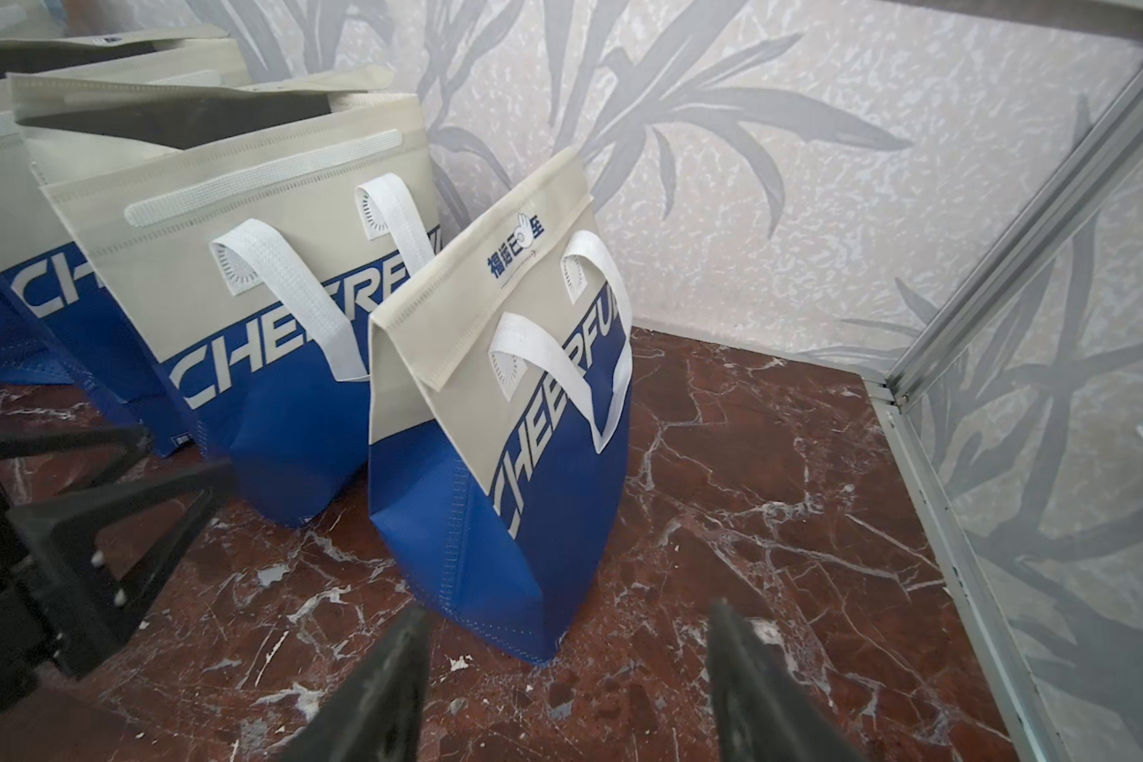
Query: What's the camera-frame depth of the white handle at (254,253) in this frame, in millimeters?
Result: It's about 249 mm away.
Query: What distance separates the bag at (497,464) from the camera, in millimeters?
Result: I'd estimate 207 mm.
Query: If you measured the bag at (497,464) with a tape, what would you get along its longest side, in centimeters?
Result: Around 26.0 cm, longest side.
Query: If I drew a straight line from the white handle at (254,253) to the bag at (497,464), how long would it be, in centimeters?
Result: About 17.9 cm apart.
